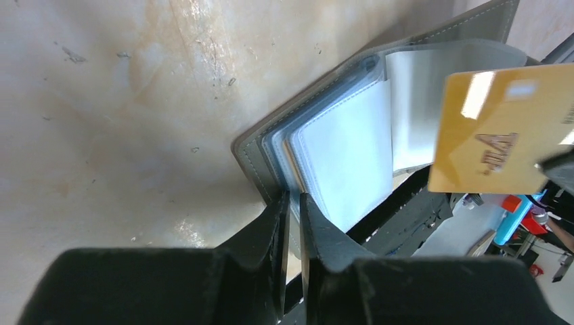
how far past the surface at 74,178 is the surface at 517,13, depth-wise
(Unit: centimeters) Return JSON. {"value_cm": 14.8}
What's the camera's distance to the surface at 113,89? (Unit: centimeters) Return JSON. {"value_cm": 8.4}
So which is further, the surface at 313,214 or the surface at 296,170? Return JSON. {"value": "surface at 296,170"}
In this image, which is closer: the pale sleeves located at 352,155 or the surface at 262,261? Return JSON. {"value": "surface at 262,261"}
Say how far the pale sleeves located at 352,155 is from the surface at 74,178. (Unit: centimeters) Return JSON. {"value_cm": 11.8}
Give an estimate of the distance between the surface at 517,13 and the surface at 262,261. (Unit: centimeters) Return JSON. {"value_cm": 29.3}
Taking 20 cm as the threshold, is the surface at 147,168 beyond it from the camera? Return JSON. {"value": false}
